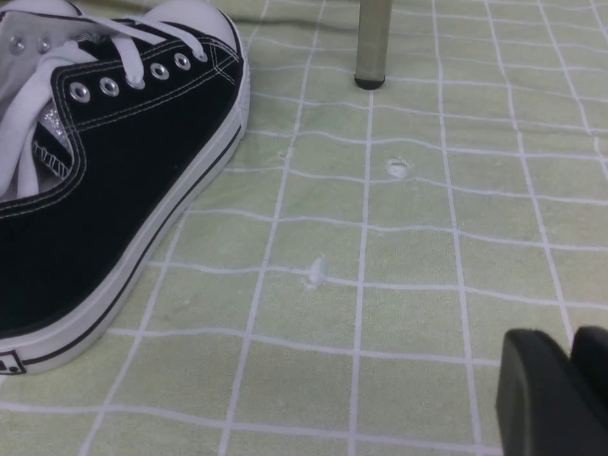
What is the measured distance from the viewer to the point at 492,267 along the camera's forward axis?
0.973ft

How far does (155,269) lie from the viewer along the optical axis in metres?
0.290

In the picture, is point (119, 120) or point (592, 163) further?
point (592, 163)

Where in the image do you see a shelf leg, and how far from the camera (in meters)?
(372, 38), 0.395 meters

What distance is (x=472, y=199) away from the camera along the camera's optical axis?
33.5cm

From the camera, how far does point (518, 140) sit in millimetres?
379

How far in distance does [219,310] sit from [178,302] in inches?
0.79

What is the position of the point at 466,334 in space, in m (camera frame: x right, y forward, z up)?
(0.074, 0.266, -0.048)

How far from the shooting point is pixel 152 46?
313 mm

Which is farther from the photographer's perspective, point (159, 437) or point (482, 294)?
point (482, 294)

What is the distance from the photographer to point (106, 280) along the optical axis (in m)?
0.258

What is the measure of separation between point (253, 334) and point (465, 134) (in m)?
0.206

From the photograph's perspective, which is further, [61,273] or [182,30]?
[182,30]

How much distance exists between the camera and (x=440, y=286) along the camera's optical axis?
0.287 m

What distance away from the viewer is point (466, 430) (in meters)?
0.232

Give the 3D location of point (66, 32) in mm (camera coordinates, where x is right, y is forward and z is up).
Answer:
(-113, 284, 93)

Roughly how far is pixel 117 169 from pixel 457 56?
0.301m

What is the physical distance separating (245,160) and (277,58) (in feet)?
0.420
